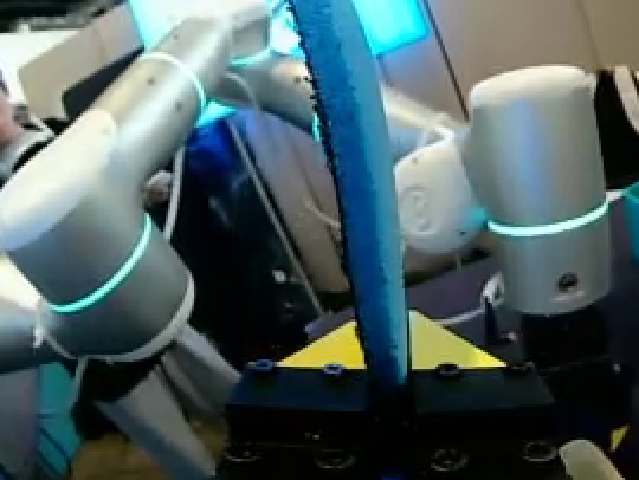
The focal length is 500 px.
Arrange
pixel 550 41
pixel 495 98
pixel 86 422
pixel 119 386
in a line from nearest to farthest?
pixel 495 98
pixel 119 386
pixel 550 41
pixel 86 422

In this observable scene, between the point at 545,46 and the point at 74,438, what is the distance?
3057 millimetres

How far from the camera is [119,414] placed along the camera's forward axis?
3.935 ft

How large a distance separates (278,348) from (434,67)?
5.202ft

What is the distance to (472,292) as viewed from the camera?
0.961 metres

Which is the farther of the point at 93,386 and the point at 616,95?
the point at 616,95

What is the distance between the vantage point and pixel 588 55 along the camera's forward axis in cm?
182.4

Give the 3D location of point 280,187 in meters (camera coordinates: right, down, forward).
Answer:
(-0.188, -0.246, 2.382)

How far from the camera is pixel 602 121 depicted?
165.0 cm

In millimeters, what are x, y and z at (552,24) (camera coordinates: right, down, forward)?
(983, -890, 1795)

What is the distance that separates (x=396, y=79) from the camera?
1.995 m

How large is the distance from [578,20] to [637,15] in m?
0.304

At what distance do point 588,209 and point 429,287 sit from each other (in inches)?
29.00

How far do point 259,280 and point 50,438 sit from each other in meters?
1.444

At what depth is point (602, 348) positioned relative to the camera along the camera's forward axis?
36.6cm

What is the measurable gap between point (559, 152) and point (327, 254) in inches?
86.57

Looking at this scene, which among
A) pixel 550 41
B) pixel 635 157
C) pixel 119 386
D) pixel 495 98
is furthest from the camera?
pixel 550 41

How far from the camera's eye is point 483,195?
0.366m

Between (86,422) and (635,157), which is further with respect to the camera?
(86,422)

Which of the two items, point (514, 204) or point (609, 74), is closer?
point (514, 204)

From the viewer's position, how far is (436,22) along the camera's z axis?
1.872 meters

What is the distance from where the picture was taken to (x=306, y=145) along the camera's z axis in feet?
7.462

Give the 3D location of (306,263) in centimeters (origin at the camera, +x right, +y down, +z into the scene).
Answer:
(-6.7, 12.1, 253.9)
